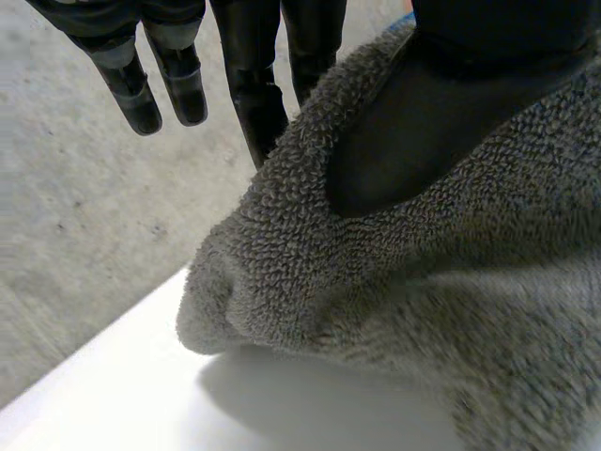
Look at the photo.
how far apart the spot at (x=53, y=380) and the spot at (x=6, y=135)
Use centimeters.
I'd say 32 centimeters.
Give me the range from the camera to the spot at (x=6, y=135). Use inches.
About 19 inches from the camera.
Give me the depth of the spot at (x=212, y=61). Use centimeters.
72 centimeters, roughly.
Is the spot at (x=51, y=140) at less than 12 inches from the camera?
No.
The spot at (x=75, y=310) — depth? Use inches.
About 20 inches.
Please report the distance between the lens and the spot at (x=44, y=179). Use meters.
Roughly 0.50 meters.
